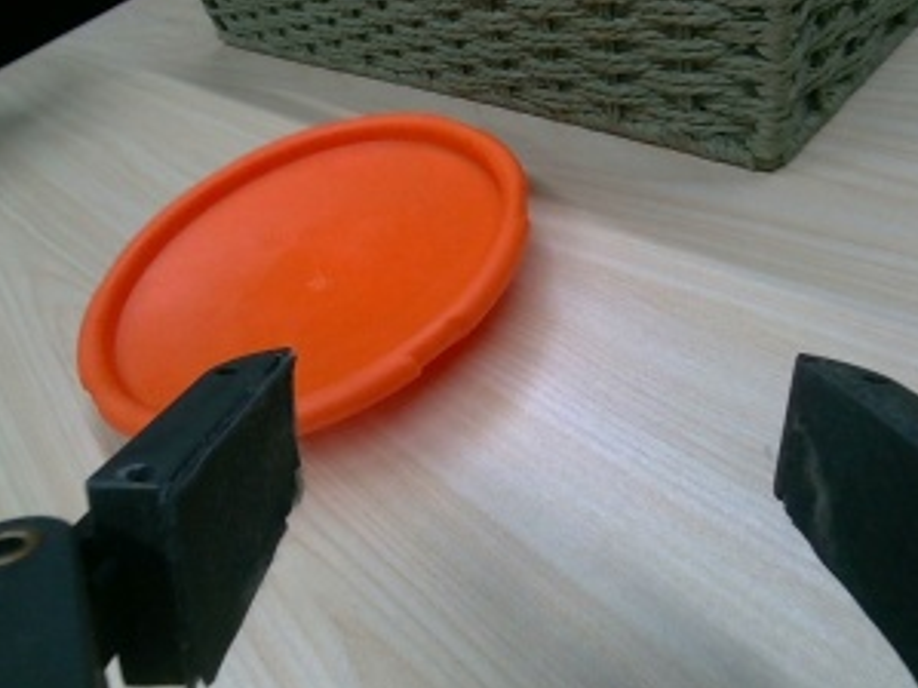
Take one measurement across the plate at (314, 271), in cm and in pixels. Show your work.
Physical size ≈ 14.2 cm
Opposite edges: (90, 391), (519, 177)
Size in the image = sqrt((519 - 90)^2 + (391 - 177)^2) = 479 px
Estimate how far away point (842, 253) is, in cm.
18.0
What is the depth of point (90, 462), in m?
0.20
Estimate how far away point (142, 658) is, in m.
0.07
